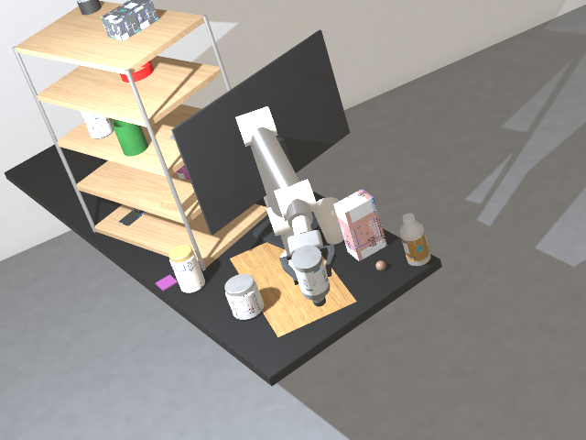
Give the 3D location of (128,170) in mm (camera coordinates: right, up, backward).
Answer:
(-495, 150, -3616)

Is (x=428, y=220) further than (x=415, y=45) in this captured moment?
No

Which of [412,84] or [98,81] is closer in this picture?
[98,81]

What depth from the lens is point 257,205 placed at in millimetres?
3560

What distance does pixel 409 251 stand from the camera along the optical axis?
3121mm

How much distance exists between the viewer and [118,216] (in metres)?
3.724

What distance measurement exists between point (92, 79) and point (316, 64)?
0.647m

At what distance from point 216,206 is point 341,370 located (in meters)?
1.213

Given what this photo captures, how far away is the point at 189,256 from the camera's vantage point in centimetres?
325.8

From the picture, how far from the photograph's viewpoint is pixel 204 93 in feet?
17.939

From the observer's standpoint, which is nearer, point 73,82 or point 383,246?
point 383,246

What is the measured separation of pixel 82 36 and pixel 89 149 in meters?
0.335

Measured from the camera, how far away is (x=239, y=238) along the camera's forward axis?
3470 mm

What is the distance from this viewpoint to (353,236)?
3182 millimetres

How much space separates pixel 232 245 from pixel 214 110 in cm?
47.5

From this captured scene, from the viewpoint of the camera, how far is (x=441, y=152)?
5.232 m

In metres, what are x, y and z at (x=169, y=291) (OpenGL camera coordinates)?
(-0.344, -0.198, -3.350)
